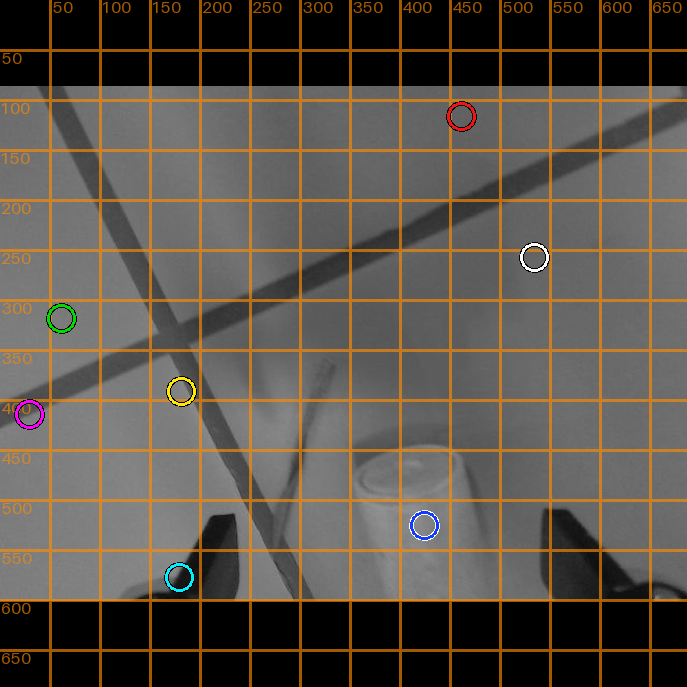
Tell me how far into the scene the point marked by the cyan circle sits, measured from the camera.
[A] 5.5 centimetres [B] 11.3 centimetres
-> B
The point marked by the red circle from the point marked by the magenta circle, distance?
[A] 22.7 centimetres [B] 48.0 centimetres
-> A
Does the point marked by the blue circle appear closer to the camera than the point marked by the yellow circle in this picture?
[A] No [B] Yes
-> B
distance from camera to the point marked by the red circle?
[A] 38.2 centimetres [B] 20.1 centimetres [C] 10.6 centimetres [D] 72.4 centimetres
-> B
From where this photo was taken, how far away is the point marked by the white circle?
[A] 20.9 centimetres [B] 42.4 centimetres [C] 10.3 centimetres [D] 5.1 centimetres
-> A
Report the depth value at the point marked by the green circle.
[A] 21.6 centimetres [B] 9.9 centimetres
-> A
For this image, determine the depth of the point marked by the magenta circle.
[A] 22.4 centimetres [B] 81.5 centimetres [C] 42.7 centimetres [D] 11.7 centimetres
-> A
